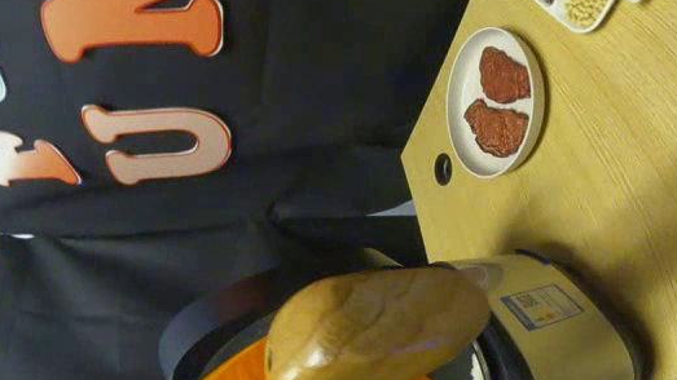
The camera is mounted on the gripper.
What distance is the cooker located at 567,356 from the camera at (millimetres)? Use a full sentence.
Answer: From where the picture was taken, the cooker located at 567,356 is about 249 millimeters away.
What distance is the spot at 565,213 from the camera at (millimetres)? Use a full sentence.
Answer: From where the picture was taken, the spot at 565,213 is about 444 millimeters away.
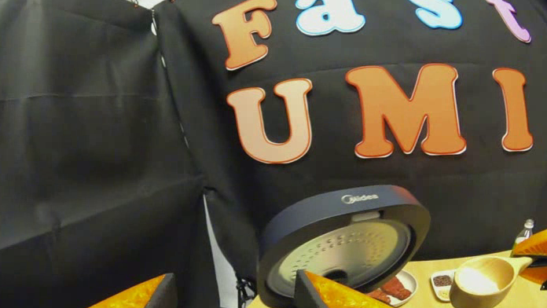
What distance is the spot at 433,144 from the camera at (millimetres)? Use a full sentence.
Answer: From where the picture was taken, the spot at 433,144 is about 630 millimeters away.
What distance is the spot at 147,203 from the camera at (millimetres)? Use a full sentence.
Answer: From where the picture was taken, the spot at 147,203 is about 736 millimeters away.
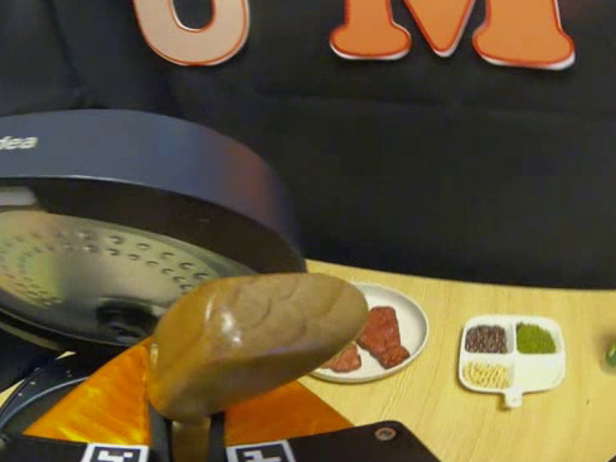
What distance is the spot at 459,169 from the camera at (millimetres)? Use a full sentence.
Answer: From where the picture was taken, the spot at 459,169 is about 620 millimeters away.
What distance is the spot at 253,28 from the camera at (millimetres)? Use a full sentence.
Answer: From where the picture was taken, the spot at 253,28 is about 578 millimeters away.
